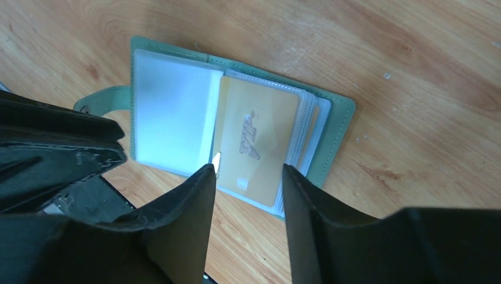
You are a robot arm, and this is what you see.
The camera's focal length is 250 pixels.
How far are the fingers' ends from the gold credit card at (256, 106)? A rough figure will do.

0.04 metres

